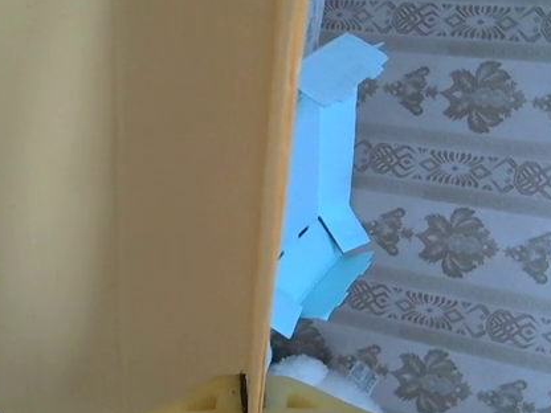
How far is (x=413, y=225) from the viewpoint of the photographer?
1.715 feet

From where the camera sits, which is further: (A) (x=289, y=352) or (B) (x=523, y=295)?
(A) (x=289, y=352)

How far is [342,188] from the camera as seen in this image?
507mm

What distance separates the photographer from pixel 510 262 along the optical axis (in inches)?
19.68

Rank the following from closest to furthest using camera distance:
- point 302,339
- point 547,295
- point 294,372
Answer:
point 294,372 → point 547,295 → point 302,339

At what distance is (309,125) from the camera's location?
44.3cm

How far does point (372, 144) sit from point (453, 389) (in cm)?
25.4

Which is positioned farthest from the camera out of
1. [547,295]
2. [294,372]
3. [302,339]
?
[302,339]

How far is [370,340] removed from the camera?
0.536 m

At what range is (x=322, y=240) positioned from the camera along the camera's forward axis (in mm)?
509

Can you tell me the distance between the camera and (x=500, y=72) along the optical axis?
1.641 ft

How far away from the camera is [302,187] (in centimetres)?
46.8

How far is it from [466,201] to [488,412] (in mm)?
203

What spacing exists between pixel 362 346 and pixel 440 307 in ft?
0.287

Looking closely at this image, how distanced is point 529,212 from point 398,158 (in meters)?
0.130

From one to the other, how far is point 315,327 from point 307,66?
0.985 ft

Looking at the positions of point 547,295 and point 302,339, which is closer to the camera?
point 547,295

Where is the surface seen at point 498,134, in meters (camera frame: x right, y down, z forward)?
(0.210, -0.068, 0.501)

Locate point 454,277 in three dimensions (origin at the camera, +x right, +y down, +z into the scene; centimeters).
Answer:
(17.3, 6.9, 51.3)

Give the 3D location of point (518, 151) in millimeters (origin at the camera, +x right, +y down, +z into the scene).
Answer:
(227, -51, 497)

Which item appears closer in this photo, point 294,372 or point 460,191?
point 294,372

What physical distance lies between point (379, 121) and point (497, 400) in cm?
29.3

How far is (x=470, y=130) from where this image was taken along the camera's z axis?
50.8 centimetres
